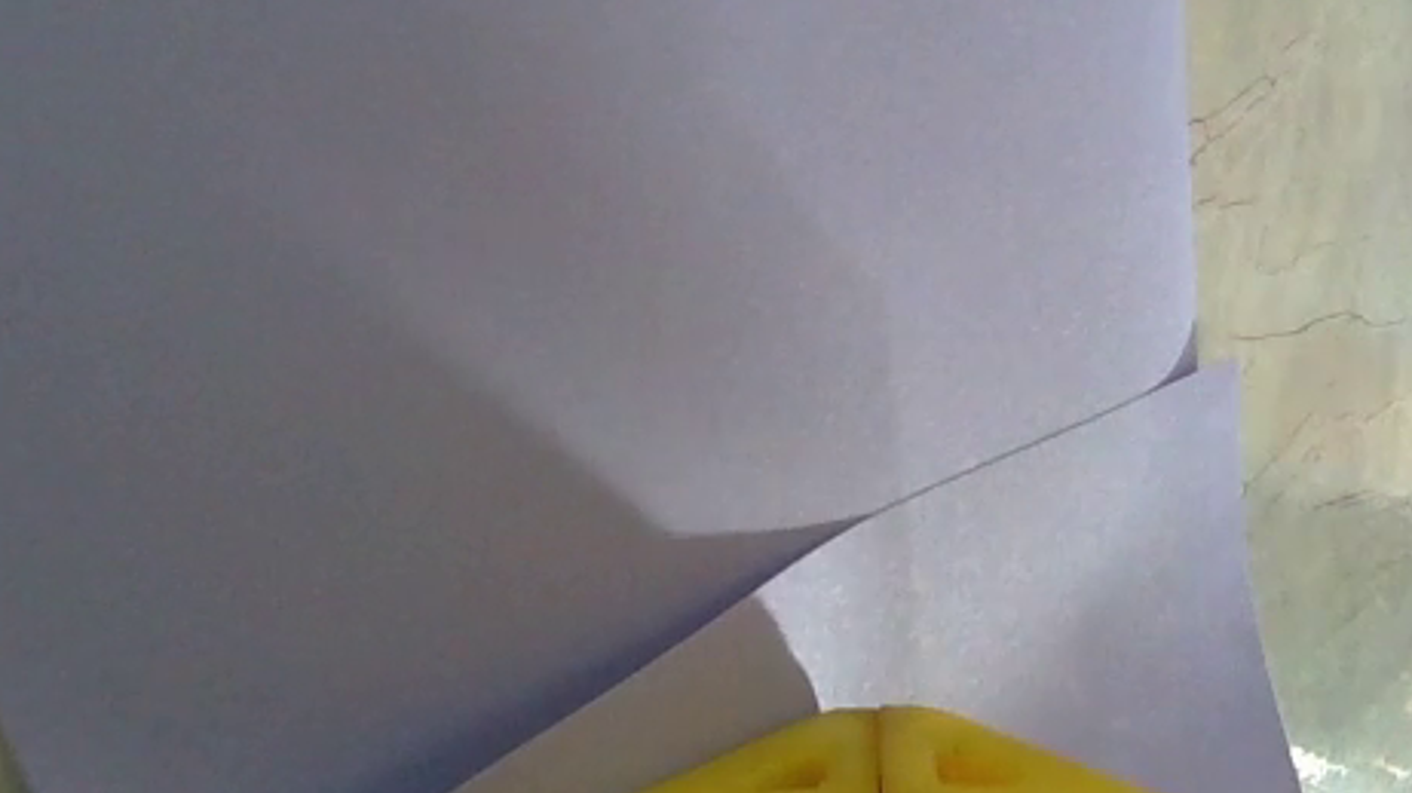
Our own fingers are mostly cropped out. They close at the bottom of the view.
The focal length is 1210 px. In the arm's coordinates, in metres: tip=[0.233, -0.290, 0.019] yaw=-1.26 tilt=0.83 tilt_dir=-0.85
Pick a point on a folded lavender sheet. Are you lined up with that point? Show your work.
Folded lavender sheet: pixel (522, 133)
Going straight down, the gripper lands at: (851, 761)
Offset right in the picture ≈ -0.027 m
Offset up in the picture ≈ 0.050 m
Picture right, in the arm's axes = (cos(yaw), sin(yaw)) = (cos(-1.26), sin(-1.26)) = (0.306, -0.952)
Picture up, in the arm's axes = (-sin(yaw), cos(yaw)) = (0.952, 0.306)
Move = offset right * picture right + offset up * picture up = -0.027 * (0.306, -0.952) + 0.050 * (0.952, 0.306) = (0.039, 0.041) m
Goal = tip + move = (0.233, -0.290) + (0.039, 0.041) = (0.272, -0.249) m
Distance to move = sqrt(0.039^2 + 0.041^2) = 0.057 m
Lined up (within 0.02 m)? 0.057 >= 0.02, so no
